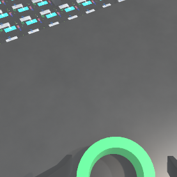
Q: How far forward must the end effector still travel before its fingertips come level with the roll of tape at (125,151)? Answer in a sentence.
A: The fingertips would come level with the roll of tape at (125,151) after a forward move of 4.8 in.
